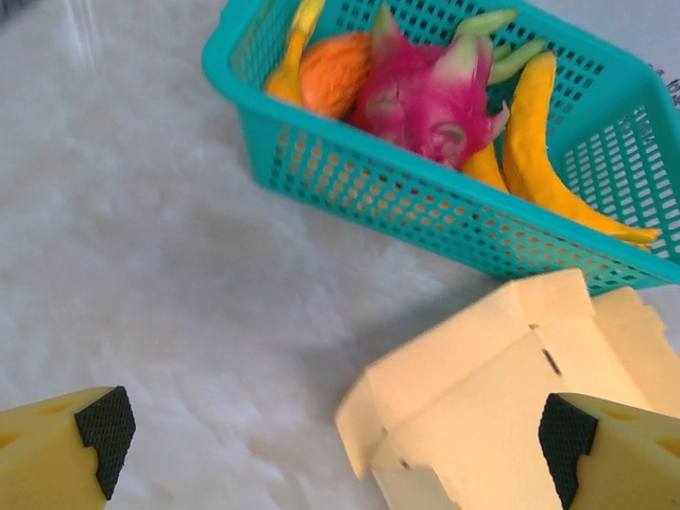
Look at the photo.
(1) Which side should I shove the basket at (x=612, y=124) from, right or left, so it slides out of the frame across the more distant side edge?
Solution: right
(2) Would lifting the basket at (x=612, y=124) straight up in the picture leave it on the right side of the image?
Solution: yes
